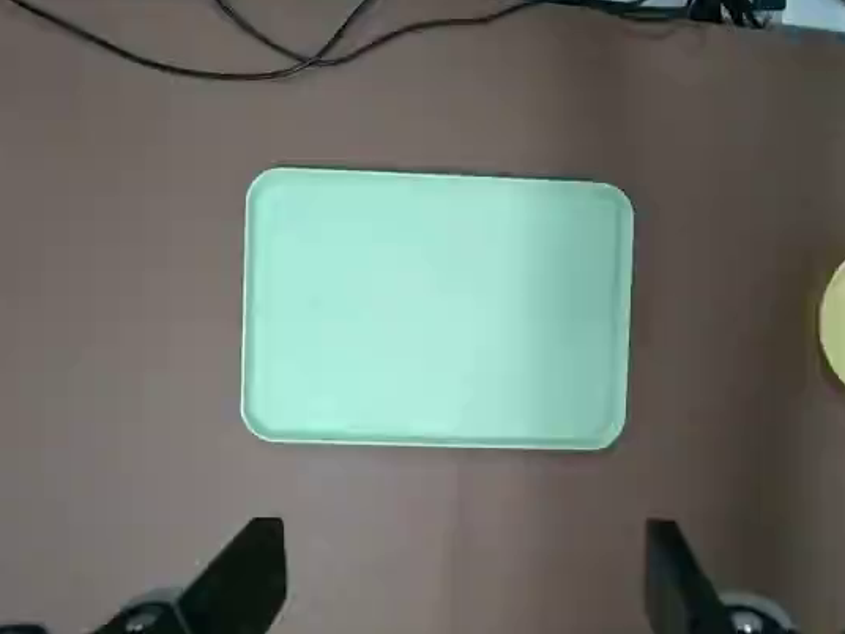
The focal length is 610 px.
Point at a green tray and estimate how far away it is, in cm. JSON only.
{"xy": [426, 309], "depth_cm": 61.7}
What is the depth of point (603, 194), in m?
0.62
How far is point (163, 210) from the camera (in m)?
0.60
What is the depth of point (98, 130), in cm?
59.5
